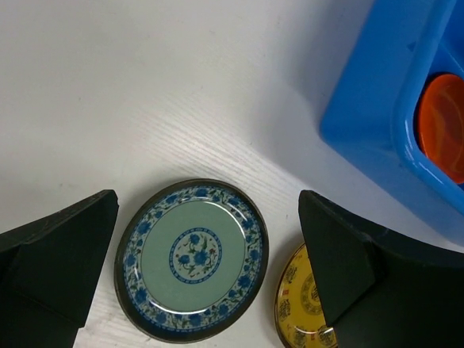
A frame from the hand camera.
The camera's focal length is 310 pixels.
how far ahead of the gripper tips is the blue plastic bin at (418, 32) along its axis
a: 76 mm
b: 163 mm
b
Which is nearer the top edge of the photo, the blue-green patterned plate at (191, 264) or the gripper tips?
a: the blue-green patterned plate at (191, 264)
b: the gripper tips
b
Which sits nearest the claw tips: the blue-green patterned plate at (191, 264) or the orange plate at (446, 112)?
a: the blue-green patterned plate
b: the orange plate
a
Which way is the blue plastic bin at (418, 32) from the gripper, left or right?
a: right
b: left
a
